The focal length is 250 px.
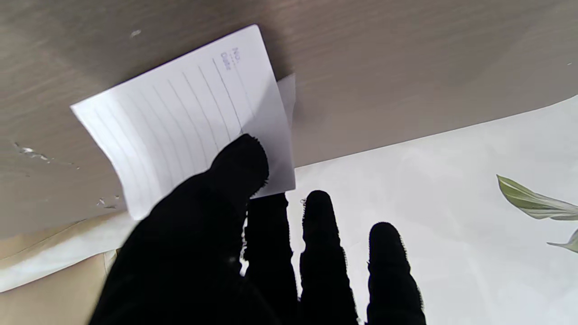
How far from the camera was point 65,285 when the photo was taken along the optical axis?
1.548 feet

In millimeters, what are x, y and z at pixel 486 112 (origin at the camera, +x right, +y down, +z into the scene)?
(240, -64, 283)

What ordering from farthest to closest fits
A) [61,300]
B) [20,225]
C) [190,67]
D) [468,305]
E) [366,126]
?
[61,300] → [20,225] → [468,305] → [366,126] → [190,67]

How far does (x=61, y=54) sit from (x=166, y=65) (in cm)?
3.7

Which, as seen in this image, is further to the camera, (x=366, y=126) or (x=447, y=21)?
(x=366, y=126)

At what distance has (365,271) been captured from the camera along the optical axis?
1.061 ft

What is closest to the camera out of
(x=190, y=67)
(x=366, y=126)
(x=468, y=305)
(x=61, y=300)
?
(x=190, y=67)

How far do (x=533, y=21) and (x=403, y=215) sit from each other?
244 millimetres

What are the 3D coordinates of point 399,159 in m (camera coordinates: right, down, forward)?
(0.168, -0.011, 0.345)

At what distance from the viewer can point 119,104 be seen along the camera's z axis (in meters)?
0.125

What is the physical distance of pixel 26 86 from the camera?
0.106 meters

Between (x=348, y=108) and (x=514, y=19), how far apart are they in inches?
4.07

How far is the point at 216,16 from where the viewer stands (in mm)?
92

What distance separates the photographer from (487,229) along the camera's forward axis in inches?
11.87

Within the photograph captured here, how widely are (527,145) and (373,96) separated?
279 millimetres

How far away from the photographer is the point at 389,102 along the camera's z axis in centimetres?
20.3

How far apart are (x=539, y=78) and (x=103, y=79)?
331 mm

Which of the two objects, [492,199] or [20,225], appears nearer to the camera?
[492,199]

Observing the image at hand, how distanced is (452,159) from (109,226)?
575 millimetres

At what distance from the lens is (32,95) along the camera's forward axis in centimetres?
11.2

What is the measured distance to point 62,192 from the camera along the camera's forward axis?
10.19 inches

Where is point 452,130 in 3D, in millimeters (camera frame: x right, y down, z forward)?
(233, -50, 331)

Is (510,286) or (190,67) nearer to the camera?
(190,67)
